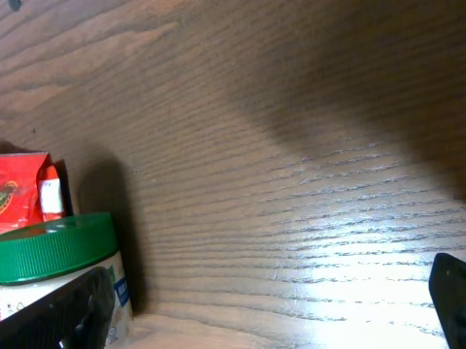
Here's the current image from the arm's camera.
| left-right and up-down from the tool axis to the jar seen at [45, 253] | Left: 11.7 centimetres and down: 3.8 centimetres |
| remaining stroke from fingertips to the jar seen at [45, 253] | 6.2 centimetres |
